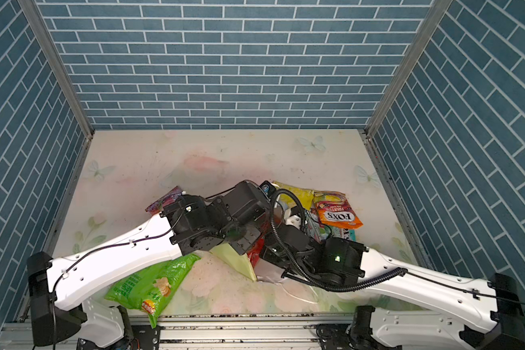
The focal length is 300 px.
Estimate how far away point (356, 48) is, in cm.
99.0
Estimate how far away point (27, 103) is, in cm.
87.7
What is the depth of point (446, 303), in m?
0.44
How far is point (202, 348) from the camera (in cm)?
74.5
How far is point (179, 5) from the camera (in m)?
0.88
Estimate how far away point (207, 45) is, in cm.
97.4
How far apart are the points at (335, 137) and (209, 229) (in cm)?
94.1
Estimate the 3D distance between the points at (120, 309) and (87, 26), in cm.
82.2
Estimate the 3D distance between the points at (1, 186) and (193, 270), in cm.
56.2
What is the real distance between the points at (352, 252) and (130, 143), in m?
0.93
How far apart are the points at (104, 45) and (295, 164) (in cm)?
79.6
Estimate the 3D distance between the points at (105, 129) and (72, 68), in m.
0.29
